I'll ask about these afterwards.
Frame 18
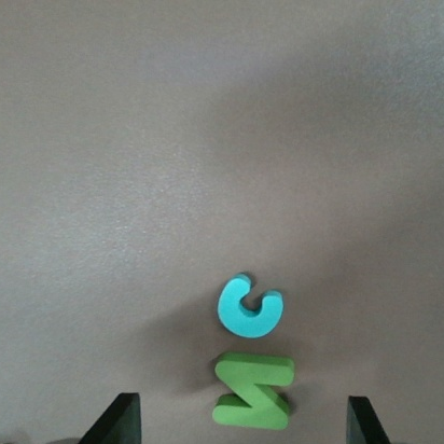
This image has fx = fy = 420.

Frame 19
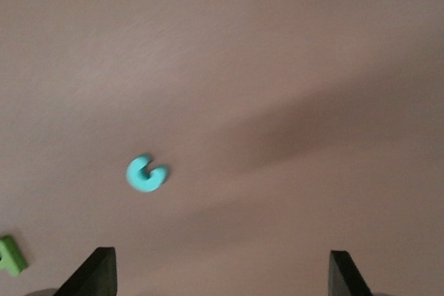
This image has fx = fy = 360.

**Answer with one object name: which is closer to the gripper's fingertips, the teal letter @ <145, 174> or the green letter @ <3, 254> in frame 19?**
the teal letter

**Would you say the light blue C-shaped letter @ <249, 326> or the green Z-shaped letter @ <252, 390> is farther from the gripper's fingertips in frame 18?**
the light blue C-shaped letter

